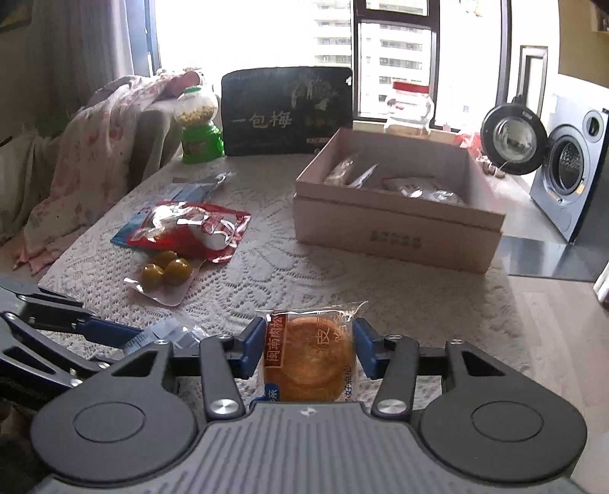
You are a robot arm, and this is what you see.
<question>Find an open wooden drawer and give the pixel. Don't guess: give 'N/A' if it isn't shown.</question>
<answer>N/A</answer>
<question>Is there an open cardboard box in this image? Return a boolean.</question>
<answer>True</answer>
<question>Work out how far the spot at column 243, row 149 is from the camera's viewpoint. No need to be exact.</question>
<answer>Approximately 49 centimetres.</answer>
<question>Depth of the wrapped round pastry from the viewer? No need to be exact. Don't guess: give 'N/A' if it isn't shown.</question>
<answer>It's about 13 centimetres away.</answer>
